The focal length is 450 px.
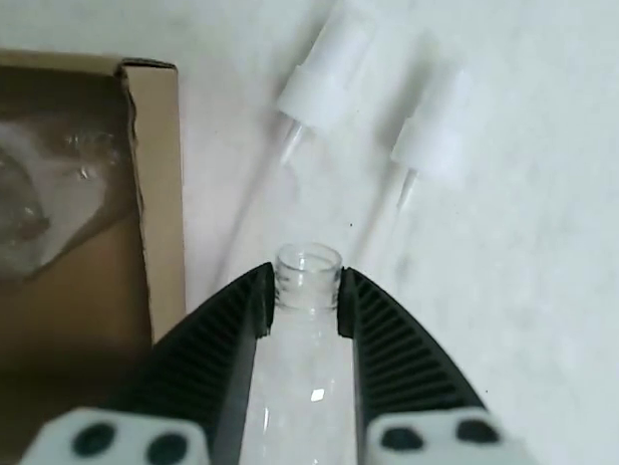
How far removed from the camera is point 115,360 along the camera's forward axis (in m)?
0.22

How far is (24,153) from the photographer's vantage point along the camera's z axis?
20.1 cm

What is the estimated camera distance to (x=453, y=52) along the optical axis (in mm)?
184

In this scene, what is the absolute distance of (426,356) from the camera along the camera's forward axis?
10.0cm

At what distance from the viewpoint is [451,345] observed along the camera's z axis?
0.711 ft

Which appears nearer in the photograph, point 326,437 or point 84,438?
point 84,438

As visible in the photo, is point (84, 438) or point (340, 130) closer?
point (84, 438)

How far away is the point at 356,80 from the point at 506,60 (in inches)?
2.42

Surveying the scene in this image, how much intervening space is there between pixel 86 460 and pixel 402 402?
0.06 m

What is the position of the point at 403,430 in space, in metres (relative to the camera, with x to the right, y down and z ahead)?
(0.016, 0.034, 0.078)

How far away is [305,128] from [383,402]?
0.433ft

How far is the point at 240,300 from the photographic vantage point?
0.397 ft

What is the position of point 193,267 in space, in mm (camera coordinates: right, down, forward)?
(-53, 16, 207)

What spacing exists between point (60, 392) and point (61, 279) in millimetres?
52

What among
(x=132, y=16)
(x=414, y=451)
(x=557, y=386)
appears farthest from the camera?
(x=557, y=386)

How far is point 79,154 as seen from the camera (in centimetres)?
20.1

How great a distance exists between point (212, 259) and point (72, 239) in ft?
0.22

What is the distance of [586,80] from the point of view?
186 millimetres

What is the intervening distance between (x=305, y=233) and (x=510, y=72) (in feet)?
0.36

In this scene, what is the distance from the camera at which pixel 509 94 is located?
0.617 feet

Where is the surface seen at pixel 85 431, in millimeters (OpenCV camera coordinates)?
(-37, 33, 75)

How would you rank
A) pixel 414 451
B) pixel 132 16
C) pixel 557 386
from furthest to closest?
pixel 557 386, pixel 132 16, pixel 414 451

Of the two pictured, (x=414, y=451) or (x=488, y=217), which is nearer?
(x=414, y=451)
